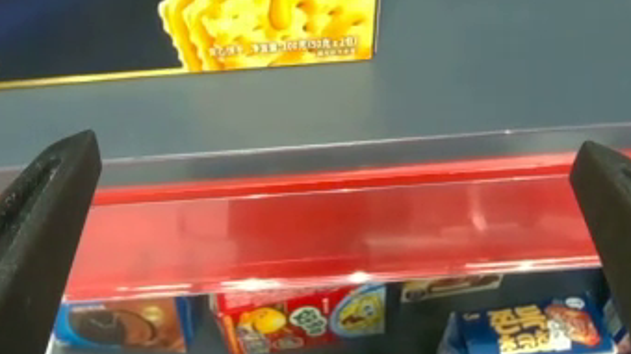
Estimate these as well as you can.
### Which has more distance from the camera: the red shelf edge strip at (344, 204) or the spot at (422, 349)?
The spot at (422, 349).

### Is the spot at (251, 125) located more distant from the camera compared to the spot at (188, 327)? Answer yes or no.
No.

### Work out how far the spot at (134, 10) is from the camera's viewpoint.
0.203 meters.

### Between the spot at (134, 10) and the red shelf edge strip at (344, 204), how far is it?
0.096 meters.

